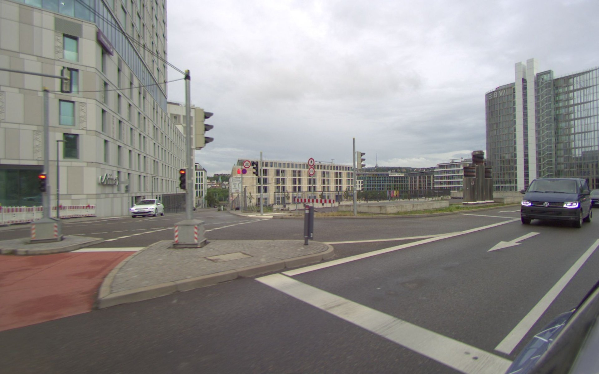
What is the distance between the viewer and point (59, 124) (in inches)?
1088

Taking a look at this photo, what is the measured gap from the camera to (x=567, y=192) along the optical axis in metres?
12.2

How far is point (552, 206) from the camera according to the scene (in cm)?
1209

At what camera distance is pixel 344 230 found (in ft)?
35.1

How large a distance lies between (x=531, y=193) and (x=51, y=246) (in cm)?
1682

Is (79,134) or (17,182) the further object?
(79,134)

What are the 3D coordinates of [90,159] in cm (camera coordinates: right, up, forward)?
(-1910, 217, 2885)

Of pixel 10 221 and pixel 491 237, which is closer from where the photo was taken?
pixel 491 237

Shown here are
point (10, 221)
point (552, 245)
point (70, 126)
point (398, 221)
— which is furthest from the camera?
point (70, 126)

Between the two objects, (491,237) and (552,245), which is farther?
(491,237)

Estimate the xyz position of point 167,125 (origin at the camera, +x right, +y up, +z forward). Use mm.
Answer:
(-27453, 11953, 66393)

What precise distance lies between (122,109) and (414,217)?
3566 cm

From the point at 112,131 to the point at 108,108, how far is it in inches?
94.6

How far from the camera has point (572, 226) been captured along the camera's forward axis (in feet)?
39.8

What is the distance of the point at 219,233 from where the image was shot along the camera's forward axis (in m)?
10.6

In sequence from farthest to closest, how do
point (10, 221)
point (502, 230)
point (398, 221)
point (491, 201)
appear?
point (491, 201)
point (10, 221)
point (398, 221)
point (502, 230)

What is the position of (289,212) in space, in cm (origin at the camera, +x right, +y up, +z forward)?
(-37, -191, 2118)

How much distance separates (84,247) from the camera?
7.82 metres

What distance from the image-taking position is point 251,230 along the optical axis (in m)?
11.5

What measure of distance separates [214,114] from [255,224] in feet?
23.2

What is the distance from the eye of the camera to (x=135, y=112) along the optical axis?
4238 centimetres

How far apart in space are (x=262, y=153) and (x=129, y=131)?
28014mm

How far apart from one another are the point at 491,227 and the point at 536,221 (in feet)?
12.5
